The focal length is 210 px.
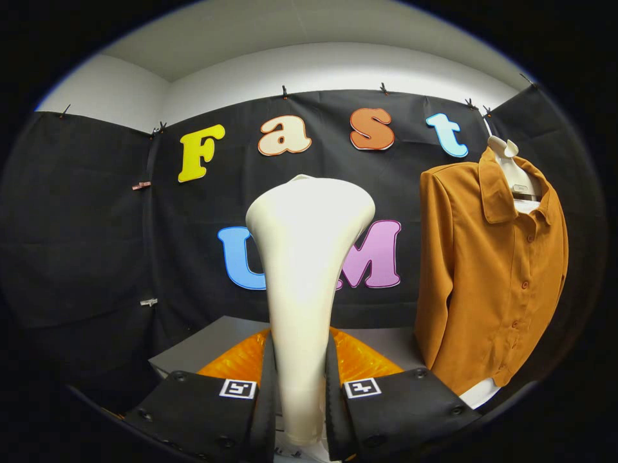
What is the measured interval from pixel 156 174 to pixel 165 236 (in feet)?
1.381

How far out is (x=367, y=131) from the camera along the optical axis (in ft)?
2.636

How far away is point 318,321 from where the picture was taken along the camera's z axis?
111mm

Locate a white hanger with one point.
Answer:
(512, 177)

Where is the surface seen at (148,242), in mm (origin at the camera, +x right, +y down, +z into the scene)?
(-896, 57, 930)

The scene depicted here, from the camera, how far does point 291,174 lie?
86.3 cm

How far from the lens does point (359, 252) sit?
802 millimetres

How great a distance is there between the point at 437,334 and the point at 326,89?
118.1cm

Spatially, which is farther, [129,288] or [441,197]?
[129,288]

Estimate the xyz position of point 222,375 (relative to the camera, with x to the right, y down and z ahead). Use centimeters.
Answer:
(-4.1, 7.8, 7.1)

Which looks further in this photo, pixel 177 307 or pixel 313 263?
pixel 177 307

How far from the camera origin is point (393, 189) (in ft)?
2.595

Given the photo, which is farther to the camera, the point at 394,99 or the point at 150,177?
the point at 150,177

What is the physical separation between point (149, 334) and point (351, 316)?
1143 millimetres

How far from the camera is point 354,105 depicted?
0.805 meters

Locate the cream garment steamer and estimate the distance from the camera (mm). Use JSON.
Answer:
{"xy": [303, 257], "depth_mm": 120}

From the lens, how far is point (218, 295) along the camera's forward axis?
91.8cm

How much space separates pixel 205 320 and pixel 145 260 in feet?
1.701

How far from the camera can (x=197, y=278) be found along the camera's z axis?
928mm

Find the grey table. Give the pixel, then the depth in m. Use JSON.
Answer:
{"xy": [206, 343], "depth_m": 0.395}

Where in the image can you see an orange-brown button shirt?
(494, 270)
